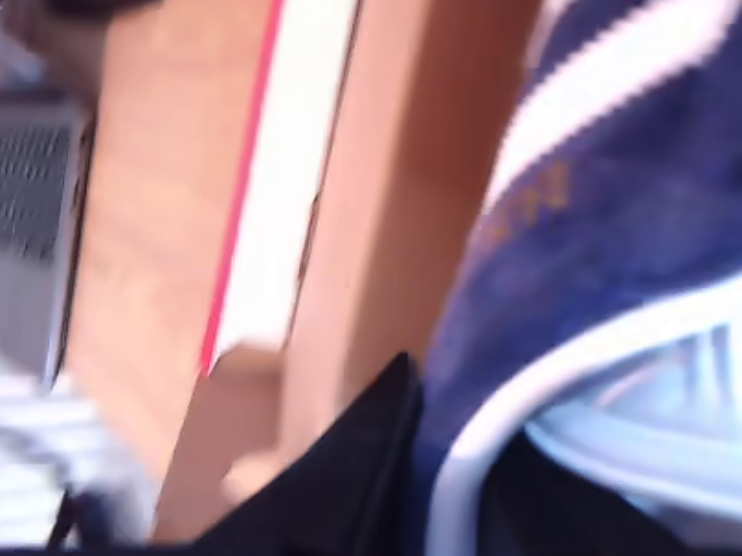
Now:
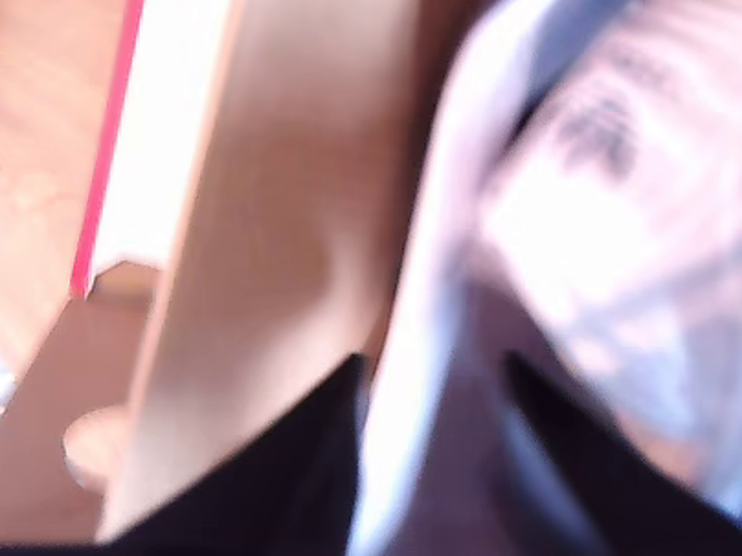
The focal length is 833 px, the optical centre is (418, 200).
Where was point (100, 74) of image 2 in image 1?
[205, 190]
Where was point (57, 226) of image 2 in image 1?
[169, 316]
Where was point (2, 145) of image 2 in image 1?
[114, 252]
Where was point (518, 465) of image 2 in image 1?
on the gripper
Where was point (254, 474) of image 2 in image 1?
on the gripper
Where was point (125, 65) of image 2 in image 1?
[243, 183]
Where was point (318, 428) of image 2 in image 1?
on the gripper
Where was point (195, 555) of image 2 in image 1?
on the gripper
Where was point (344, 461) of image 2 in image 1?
on the gripper
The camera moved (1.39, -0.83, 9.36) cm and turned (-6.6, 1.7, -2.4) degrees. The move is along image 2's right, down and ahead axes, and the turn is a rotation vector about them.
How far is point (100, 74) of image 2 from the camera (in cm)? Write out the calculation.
Match in image 1: (205, 190)
Lens distortion: small
Without the rotation = (205, 190) rotated by (6.6, -1.7, 2.4) degrees = (179, 83)
Parallax in x = 179 − 100 = 79 px
Pixels from centre = 179 − 418 = -239 px
Depth = (focal length × move right − pixels from centre × move ahead) / parallax = (833 × 1.39 − (-239) × 9.36) / 79 = (1157.87 − (-2237.04)) / 79 = 3394.91 / 79 = 43.0 cm
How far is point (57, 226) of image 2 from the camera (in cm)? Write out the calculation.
Match in image 1: (169, 316)
Lens distortion: small
Without the rotation = (169, 316) rotated by (6.6, -1.7, 2.4) degrees = (141, 209)
Parallax in x = 141 − 57 = 84 px
Pixels from centre = 141 − 418 = -277 px
Depth = (focal length × move right − pixels from centre × move ahead) / parallax = (833 × 1.39 − (-277) × 9.36) / 84 = (1157.87 − (-2592.72)) / 84 = 3750.59 / 84 = 44.6 cm
